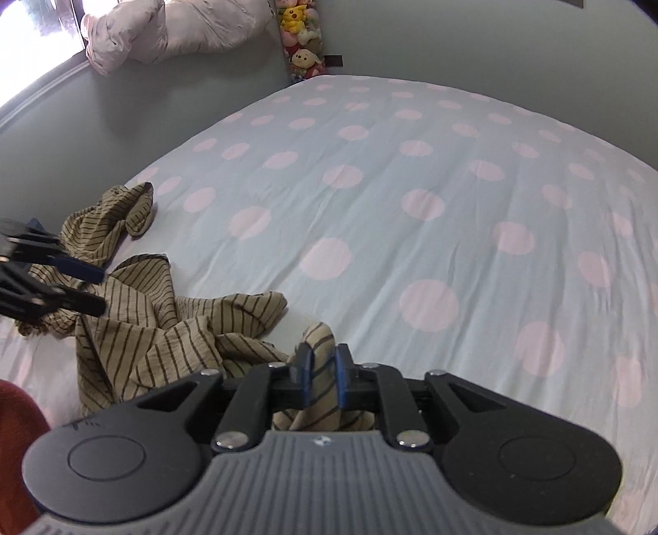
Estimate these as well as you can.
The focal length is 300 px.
More than 5 in between the camera and the striped shirt near (156, 329)? Reply YES or NO. YES
Distance of the bed near (411, 173) from the lens? Roughly 19.9 in from the viewpoint.
Point (106, 133) closer than point (160, 217)? Reply YES or NO. NO
Which has the lower depth value, point (362, 289) or point (182, 102)? That would be point (362, 289).
Give me the depth of point (359, 287). 14.3 in, roughly.
Tell me if point (487, 439) is nearer to the camera than 4 in. Reply YES or NO. YES
What's the range from the camera to point (224, 116)? Depth: 60.9 in.
